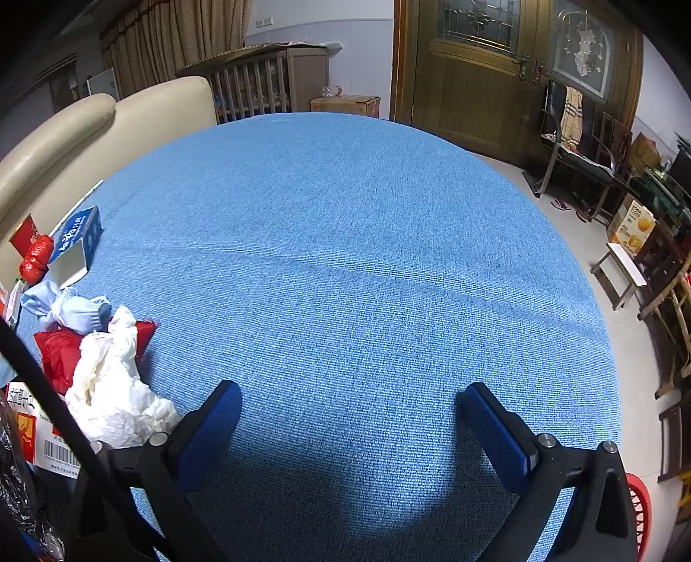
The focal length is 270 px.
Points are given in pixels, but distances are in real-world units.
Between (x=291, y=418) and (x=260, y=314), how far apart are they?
60 mm

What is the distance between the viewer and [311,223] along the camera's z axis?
18.7 cm

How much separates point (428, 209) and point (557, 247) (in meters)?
0.126

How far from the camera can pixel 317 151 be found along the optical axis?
28.1 cm

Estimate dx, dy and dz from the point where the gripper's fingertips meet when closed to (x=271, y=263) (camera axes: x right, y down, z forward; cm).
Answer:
(-5.1, -6.3, 3.4)

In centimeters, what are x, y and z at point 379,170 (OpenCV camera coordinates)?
(3.1, -13.6, 24.4)

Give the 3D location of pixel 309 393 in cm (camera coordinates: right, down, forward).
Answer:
(-1.8, 4.0, 11.3)

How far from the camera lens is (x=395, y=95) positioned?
1712 millimetres

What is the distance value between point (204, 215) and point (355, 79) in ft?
7.788

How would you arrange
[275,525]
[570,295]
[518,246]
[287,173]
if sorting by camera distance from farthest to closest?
[287,173] > [518,246] > [570,295] > [275,525]

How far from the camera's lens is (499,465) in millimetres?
68

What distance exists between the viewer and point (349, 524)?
0.078 meters

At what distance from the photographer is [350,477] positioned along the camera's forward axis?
0.091 metres

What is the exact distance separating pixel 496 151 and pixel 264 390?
2604 mm

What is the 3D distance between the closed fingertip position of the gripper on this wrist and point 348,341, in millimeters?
18

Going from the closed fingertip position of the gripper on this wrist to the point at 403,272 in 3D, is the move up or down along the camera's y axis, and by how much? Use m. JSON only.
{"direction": "up", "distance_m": 0.056}

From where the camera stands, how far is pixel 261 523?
77mm

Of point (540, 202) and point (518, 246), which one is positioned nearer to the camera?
point (518, 246)

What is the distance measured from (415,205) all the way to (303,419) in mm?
178

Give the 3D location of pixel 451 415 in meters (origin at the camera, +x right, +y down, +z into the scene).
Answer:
(0.046, 0.050, 0.105)

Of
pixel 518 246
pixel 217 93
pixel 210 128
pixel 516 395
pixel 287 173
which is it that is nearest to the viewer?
pixel 516 395

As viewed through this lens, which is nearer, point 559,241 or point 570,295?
point 570,295

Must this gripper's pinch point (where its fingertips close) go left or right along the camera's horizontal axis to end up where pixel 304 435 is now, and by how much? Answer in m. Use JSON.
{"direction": "left", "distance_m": 0.020}

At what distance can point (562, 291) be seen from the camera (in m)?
0.148

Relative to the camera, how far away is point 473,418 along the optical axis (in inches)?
3.69

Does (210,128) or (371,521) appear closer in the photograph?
(371,521)

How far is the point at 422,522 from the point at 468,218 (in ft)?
0.680
